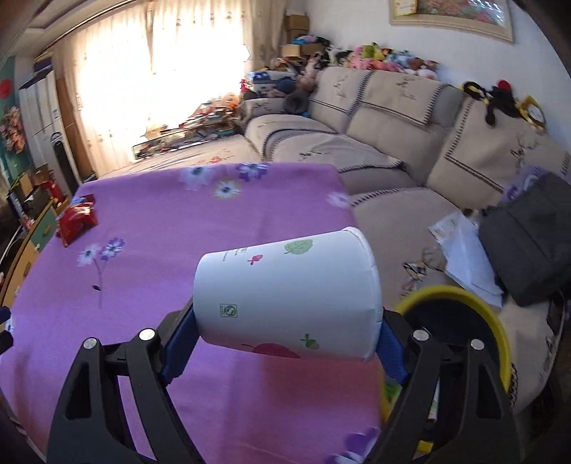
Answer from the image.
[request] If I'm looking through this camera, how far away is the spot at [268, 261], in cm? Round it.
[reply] Looks like 10 centimetres.
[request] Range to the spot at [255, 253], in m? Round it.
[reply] Around 0.11 metres.
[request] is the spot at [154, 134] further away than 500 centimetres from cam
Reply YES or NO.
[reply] NO
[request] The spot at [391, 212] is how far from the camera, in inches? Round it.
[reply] The spot at [391, 212] sits about 27 inches away.
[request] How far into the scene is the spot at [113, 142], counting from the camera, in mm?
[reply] Roughly 1996 millimetres.
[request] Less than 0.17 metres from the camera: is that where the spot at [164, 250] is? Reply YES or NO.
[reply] NO
